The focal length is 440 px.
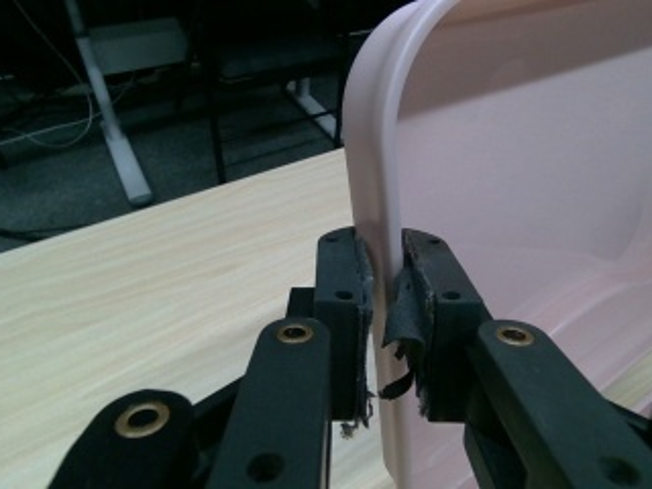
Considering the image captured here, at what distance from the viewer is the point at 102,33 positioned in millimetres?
1352

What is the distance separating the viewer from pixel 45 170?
1.490 meters

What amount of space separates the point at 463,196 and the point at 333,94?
74.18 inches

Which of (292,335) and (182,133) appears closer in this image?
(292,335)

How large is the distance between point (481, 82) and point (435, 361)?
0.096 meters

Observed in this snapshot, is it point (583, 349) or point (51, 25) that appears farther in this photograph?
point (51, 25)

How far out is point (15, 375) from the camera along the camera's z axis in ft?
1.047

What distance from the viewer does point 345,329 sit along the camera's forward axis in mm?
77

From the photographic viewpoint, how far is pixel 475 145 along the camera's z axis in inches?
5.58

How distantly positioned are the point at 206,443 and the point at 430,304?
0.042 metres

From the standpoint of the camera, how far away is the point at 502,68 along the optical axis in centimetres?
13.8

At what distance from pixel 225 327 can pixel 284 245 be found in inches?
3.98

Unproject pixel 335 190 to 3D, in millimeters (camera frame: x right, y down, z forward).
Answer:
(11, -58, 481)

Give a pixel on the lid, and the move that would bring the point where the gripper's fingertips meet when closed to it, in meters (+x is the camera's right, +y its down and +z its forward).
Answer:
(563,204), offset (0.085, -0.024, 0.067)

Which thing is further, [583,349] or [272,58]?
[272,58]

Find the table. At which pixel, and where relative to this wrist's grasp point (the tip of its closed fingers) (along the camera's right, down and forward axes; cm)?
(115, 306), offset (-18.4, 4.3, 25.0)

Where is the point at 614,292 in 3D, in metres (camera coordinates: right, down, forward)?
(0.141, 0.023, 0.210)

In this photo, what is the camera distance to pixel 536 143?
0.162 metres

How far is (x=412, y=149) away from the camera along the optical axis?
0.122 m
